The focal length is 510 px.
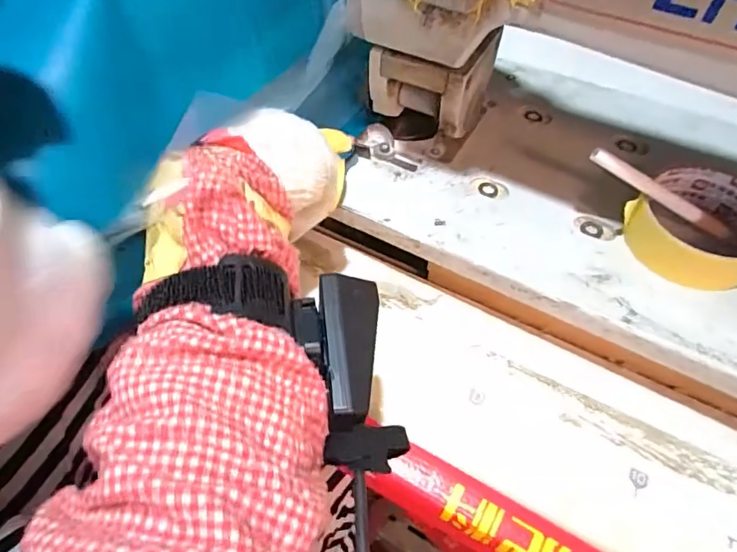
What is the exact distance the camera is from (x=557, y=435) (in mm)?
329

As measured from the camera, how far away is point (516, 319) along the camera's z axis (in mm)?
378

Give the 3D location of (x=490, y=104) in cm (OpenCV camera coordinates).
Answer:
(10.3, -14.7, 44.1)

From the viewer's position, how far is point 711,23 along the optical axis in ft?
0.786

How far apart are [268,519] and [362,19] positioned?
0.975 feet

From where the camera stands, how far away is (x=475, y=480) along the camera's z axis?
0.307 meters

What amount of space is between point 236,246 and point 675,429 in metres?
0.299

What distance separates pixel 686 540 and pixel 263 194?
0.301m

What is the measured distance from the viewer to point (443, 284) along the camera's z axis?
390mm

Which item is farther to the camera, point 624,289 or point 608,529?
point 624,289

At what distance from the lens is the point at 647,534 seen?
298 mm

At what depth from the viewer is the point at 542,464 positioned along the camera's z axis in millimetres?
317

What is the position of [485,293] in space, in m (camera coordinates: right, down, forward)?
(0.085, 0.013, 0.382)

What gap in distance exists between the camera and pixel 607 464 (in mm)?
321

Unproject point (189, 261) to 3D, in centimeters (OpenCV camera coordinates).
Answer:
(-7.4, -0.6, 20.4)

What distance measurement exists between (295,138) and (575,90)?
289 mm

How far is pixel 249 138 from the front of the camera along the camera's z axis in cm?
27.3

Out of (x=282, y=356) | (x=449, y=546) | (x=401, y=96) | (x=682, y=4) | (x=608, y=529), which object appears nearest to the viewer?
(x=282, y=356)

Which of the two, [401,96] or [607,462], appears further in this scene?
[401,96]

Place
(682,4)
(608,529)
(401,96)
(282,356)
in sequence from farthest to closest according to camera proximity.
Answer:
(401,96) > (608,529) > (682,4) > (282,356)

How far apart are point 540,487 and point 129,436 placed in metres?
0.245

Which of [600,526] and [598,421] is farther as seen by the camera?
[598,421]

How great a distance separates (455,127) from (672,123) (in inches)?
7.75
